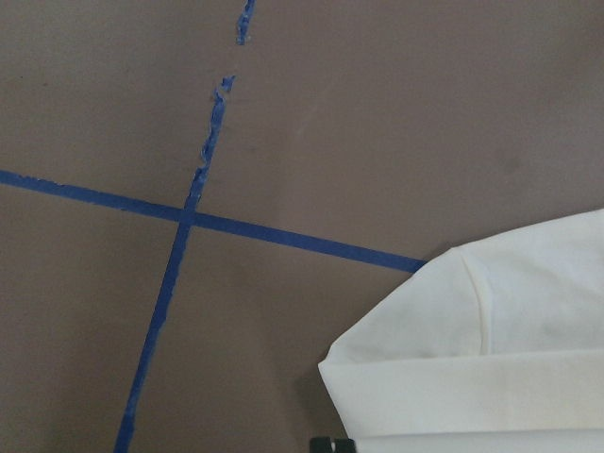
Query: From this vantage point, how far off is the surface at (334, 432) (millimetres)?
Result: About 284 mm.
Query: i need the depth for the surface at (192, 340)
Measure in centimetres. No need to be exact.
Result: Looks like 30 cm.
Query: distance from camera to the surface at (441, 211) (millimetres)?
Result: The depth is 312 mm.
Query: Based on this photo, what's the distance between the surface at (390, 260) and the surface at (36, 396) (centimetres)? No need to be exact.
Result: It's about 26 cm.
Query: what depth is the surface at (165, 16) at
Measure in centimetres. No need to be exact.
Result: Roughly 36 cm.
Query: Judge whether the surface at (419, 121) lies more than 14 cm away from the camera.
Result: Yes.
